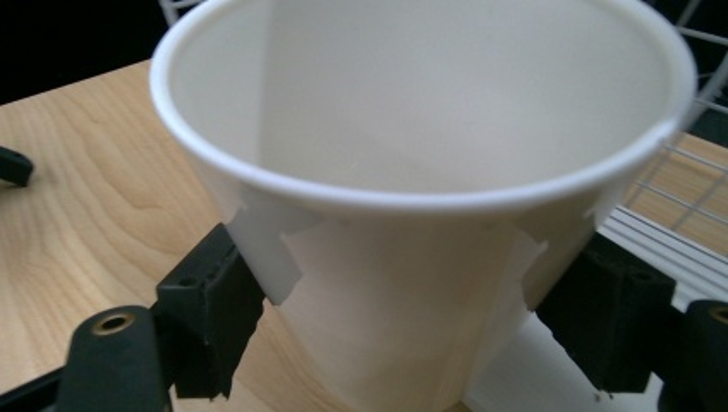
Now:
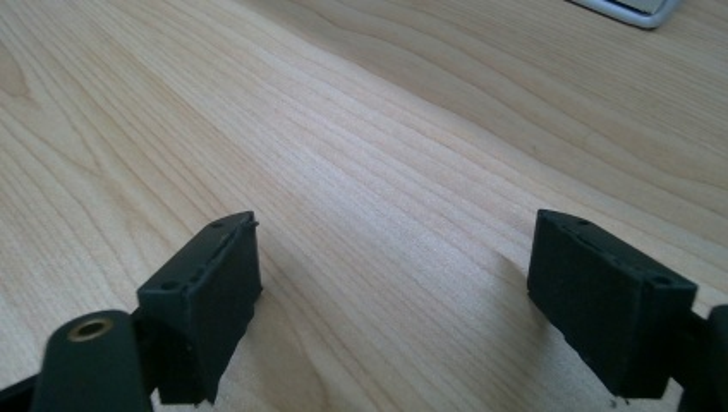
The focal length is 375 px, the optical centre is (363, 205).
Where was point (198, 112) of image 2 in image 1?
out of view
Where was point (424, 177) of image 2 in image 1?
out of view
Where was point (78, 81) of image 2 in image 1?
out of view
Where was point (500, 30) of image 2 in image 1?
out of view
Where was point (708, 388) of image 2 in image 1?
on the gripper
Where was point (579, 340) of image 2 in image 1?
on the gripper
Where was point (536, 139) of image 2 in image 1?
out of view
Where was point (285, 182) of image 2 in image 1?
out of view
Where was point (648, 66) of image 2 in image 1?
out of view
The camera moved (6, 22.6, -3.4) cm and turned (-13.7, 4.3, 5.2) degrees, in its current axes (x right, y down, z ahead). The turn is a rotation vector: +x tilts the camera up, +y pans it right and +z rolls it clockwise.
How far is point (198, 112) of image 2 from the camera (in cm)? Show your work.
Match in image 1: out of view, so can't triangulate
Depth by eye ≈ 13.5 cm
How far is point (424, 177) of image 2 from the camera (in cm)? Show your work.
Match in image 1: out of view, so can't triangulate
Depth by eye ≈ 12.3 cm
